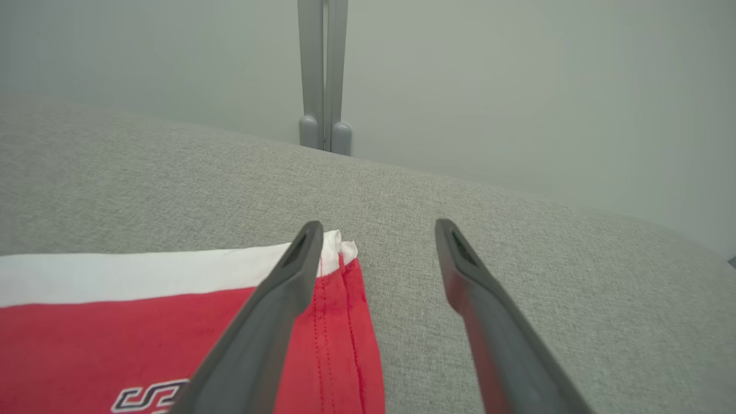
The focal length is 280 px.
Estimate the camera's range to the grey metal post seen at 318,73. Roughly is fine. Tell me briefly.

Close to 50 cm.

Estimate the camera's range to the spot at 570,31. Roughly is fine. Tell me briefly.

Close to 39 cm.

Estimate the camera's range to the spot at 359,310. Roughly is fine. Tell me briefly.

Close to 16 cm.

